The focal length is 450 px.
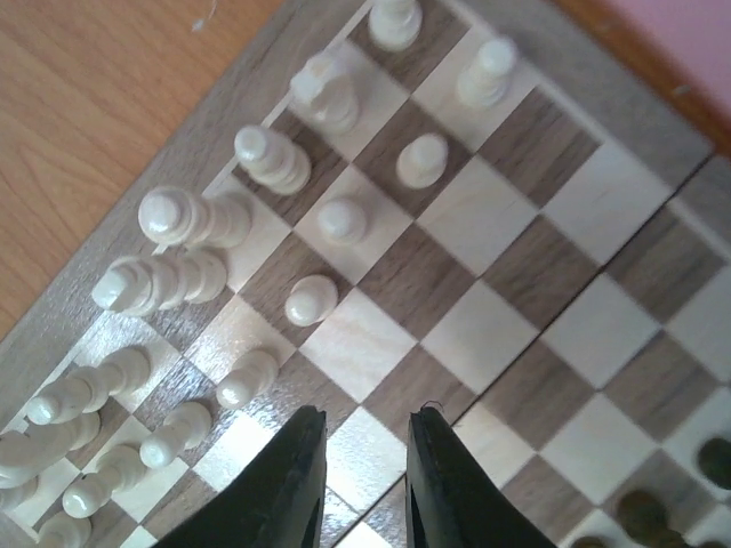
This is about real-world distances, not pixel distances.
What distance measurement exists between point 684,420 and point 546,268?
0.238ft

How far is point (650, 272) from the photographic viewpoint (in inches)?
5.96

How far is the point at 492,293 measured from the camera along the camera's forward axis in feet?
0.51

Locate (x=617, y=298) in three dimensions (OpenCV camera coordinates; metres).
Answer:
(0.086, 0.009, 0.152)

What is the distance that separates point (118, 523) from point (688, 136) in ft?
0.81

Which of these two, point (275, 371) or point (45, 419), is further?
point (275, 371)

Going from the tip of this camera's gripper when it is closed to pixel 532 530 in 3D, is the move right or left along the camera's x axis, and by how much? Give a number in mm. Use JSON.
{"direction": "right", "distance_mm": 19}

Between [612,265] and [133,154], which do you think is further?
[133,154]

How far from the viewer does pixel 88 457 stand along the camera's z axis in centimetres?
16.7

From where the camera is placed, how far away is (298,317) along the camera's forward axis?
5.34 inches

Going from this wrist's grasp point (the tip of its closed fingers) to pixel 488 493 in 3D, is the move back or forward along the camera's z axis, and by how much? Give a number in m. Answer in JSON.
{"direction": "back", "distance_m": 0.036}

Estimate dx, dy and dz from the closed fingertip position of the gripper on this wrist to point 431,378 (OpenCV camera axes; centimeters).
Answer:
(2.2, 0.3, 6.2)

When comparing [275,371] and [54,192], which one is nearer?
[275,371]

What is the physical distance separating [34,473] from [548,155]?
195mm

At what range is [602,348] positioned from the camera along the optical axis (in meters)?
0.15

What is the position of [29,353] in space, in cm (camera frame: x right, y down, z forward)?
(-12.7, 3.0, 16.6)

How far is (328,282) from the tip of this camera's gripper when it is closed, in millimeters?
66

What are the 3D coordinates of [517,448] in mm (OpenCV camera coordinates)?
(54, 62, 158)

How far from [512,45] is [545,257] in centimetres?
7.2

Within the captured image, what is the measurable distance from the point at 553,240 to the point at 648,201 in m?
0.03

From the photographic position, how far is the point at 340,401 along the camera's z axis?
160 mm

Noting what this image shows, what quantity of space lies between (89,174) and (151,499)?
0.13m

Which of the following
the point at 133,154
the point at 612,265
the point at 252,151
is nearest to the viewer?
the point at 252,151

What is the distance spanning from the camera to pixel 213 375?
162 mm

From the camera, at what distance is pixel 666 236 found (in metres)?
0.15

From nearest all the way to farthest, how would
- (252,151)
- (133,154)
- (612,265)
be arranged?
(252,151), (612,265), (133,154)

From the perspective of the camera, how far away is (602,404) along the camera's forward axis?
0.15m
